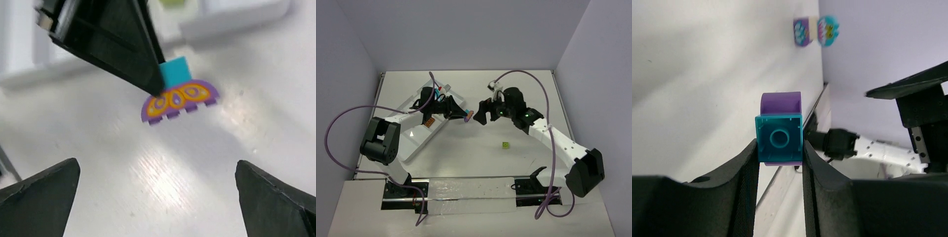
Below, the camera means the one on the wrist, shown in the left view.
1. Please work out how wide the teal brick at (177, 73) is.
2.0 centimeters
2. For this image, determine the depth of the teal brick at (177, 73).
20.3 centimeters
